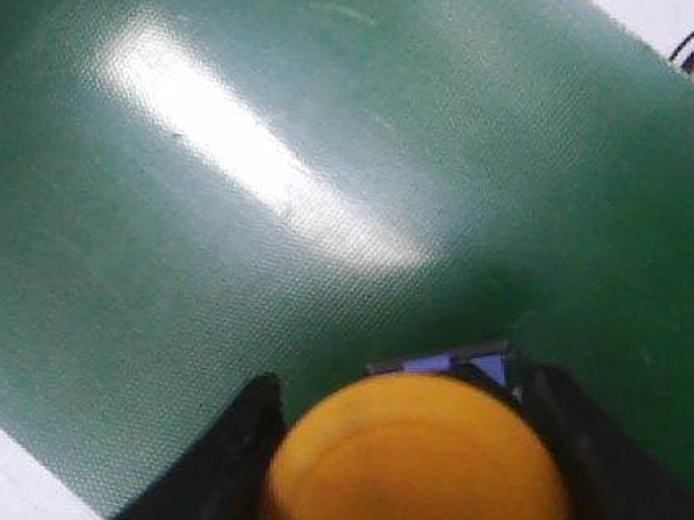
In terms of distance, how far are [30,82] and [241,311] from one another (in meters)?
0.067

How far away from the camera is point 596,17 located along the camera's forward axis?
0.169m

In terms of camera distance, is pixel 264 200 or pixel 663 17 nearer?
pixel 264 200

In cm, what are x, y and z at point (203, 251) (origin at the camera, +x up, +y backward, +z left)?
(0.2, -17.2, 3.0)

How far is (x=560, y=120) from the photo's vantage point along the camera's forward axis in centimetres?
16.9

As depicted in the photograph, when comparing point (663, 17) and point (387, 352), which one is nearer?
point (387, 352)

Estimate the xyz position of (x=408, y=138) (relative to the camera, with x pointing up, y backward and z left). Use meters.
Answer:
(0.026, -0.170, -0.013)

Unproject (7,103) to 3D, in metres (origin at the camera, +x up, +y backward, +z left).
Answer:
(0.033, -0.177, 0.072)

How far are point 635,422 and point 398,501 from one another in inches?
3.67

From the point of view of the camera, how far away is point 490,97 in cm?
17.0

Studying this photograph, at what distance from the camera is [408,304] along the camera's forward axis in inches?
6.67

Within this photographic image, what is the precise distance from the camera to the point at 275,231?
0.171 metres

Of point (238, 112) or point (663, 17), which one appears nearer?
point (238, 112)

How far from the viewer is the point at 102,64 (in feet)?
0.575

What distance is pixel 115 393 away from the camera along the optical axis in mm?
171

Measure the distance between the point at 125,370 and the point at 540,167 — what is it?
96 mm

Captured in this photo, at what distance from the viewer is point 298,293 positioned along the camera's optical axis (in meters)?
0.170

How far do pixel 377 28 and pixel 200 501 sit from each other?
4.63 inches

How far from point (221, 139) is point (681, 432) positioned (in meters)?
0.114

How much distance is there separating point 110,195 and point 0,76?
0.117ft

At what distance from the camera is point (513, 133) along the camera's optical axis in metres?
0.169
